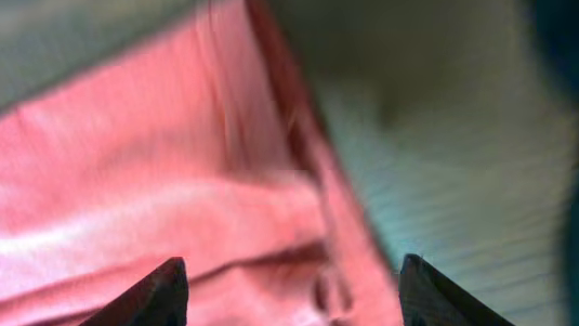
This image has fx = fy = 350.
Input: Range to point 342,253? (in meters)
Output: 0.147 m from the camera.
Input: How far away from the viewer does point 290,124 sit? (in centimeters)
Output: Estimated at 13.4 cm.
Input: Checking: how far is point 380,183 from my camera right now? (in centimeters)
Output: Roughly 13.6 cm from the viewpoint.
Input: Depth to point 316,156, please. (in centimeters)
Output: Estimated at 13.6 cm.
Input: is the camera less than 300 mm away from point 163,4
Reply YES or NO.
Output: YES
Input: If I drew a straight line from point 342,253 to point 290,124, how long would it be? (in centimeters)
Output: Around 5.8 cm.
